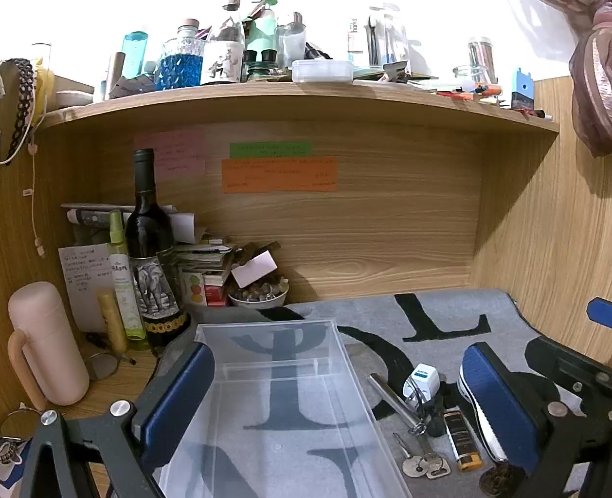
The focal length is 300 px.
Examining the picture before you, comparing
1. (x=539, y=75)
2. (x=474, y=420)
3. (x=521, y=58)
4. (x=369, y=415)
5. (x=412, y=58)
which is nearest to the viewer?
(x=369, y=415)

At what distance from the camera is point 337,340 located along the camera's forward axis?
32.5 cm

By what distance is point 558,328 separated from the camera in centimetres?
34.4

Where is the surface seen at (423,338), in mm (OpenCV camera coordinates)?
(181, 140, 425)

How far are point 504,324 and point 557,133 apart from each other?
34.6 cm

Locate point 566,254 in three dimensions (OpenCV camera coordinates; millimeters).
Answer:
(401, 4, 334)

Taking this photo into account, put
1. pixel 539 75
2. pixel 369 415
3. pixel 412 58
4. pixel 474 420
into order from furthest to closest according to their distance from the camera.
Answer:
pixel 412 58
pixel 539 75
pixel 474 420
pixel 369 415

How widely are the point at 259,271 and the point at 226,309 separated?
83 millimetres

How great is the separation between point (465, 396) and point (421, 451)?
0.107 m

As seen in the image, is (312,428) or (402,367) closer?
(312,428)

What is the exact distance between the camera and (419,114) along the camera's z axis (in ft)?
1.265

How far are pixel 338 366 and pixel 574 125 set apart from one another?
1.425 feet

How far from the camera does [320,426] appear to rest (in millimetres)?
278

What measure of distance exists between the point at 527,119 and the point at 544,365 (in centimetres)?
37.8

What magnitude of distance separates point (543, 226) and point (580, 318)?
0.169 metres

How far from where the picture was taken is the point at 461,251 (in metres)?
0.605

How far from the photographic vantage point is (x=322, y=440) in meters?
0.258

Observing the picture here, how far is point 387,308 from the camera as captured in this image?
51.5 cm

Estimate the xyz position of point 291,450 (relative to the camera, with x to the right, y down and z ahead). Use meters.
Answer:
(-0.020, 0.197, 0.246)

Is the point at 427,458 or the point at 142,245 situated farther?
the point at 142,245

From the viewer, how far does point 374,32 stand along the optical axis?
0.423m

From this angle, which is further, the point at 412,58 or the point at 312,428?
the point at 412,58

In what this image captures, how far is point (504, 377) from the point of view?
7.2 centimetres
